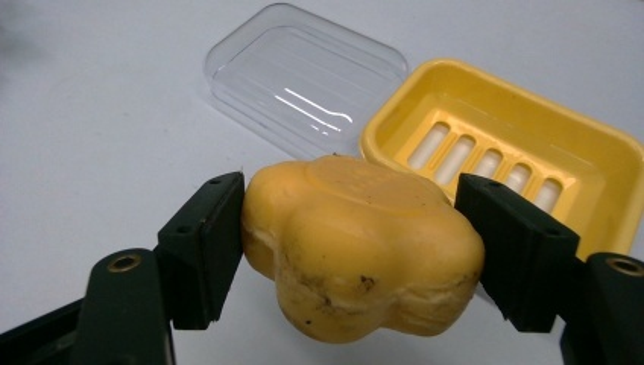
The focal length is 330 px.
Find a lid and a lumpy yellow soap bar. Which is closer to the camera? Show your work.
Lid: pixel (303, 76), depth ~ 24.8 cm
Lumpy yellow soap bar: pixel (363, 244), depth ~ 6.8 cm
Depths: 6.8 < 24.8
Closer to the camera: lumpy yellow soap bar
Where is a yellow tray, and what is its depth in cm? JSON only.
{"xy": [459, 123], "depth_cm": 20.8}
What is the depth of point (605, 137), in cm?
17.0
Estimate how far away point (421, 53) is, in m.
0.255
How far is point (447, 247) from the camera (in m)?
0.073
